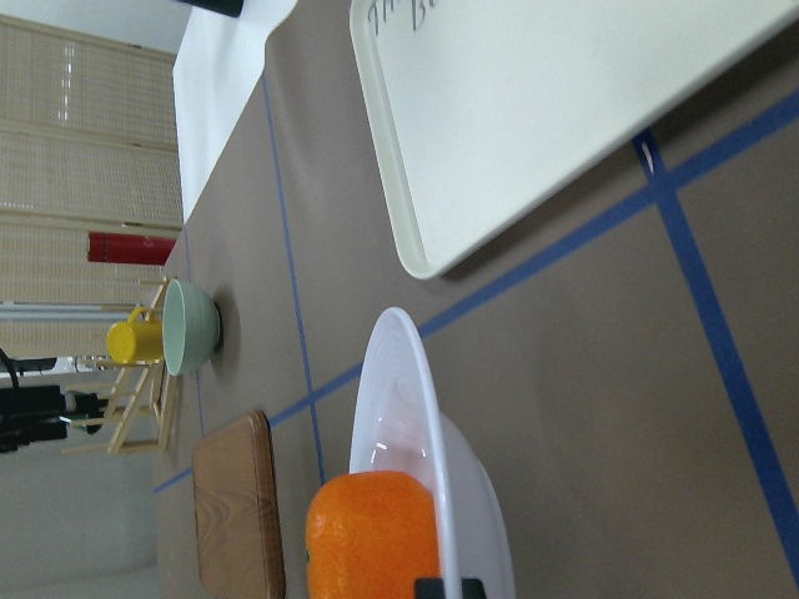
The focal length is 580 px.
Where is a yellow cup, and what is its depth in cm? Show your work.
Pixel: (134, 340)
Endpoints: (132, 312), (137, 361)
Span in pixels = sqrt((137 - 132)^2 + (361 - 312)^2) = 49 px
True span: about 8.2 cm
Distance from the camera = focal length * true span / span in pixels = 580 * 8.2 / 49 = 97.1 cm
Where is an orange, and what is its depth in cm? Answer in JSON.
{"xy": [370, 527], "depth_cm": 18.0}
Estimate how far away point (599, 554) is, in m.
0.287
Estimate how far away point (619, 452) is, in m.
0.279
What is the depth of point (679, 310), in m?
0.255
